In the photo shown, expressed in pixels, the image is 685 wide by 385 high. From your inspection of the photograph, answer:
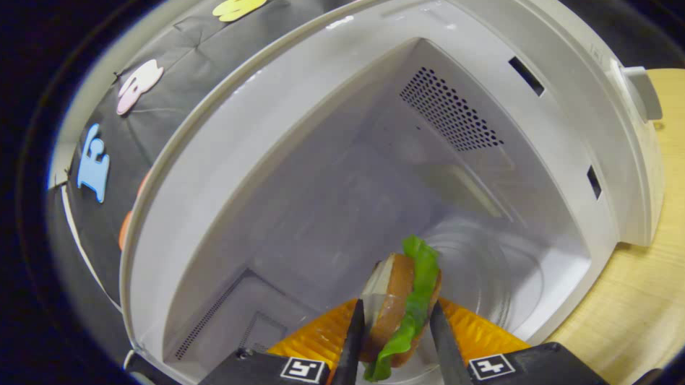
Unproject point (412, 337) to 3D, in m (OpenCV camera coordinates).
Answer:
(0.034, 0.088, 0.096)

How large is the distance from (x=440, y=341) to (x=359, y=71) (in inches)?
5.40

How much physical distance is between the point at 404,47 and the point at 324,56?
0.112 ft

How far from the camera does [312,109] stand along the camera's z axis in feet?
0.252

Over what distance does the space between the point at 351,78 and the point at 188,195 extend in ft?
0.262

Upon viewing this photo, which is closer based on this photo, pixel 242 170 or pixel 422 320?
pixel 242 170

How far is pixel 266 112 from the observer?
76 mm

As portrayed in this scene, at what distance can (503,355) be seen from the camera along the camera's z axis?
0.046 meters

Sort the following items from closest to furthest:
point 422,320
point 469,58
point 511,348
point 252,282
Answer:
point 511,348 < point 469,58 < point 422,320 < point 252,282

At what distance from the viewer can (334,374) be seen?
0.057 metres

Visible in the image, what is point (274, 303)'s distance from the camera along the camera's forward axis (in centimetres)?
33.9

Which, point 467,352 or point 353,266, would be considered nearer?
point 467,352

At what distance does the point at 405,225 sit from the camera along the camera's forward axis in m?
0.423

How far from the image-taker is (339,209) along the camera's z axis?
42.0cm

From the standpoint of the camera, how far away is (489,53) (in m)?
0.071

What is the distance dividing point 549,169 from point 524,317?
0.122 meters

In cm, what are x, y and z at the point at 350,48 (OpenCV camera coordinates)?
(-0.1, -6.5, 7.4)
